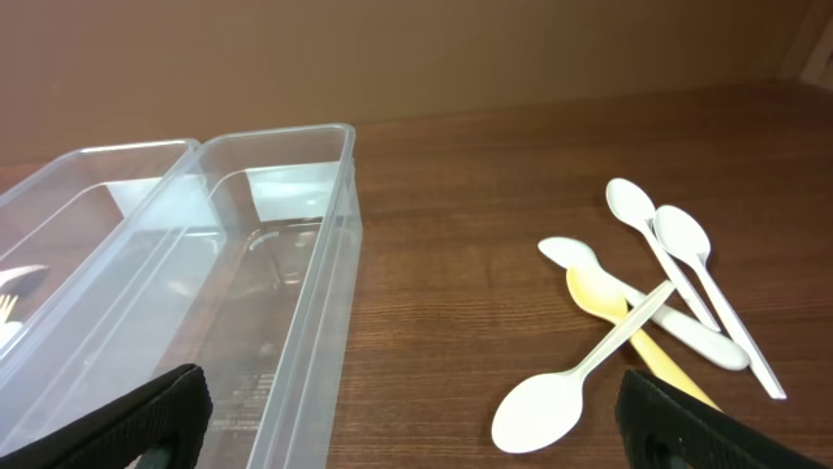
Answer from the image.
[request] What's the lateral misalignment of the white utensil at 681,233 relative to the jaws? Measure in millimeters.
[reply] 213 right
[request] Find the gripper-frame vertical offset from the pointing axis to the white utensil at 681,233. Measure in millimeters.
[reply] 68 down
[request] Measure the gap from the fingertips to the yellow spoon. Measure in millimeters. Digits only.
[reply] 238
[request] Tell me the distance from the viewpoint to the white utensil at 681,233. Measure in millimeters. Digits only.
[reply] 334
